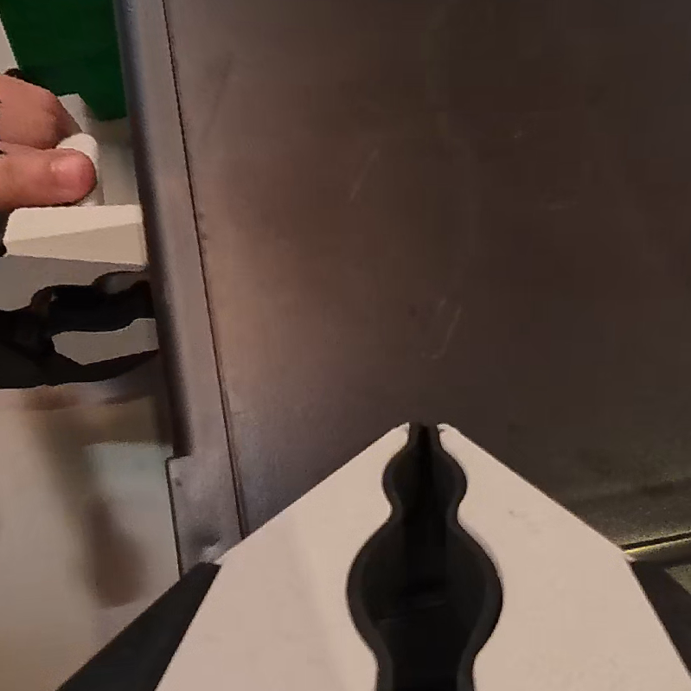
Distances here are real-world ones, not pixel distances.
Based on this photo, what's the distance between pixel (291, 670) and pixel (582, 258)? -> 12.4 cm
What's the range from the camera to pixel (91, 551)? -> 36.7 cm
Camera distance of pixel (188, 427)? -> 15.9 cm
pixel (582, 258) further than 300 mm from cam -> no
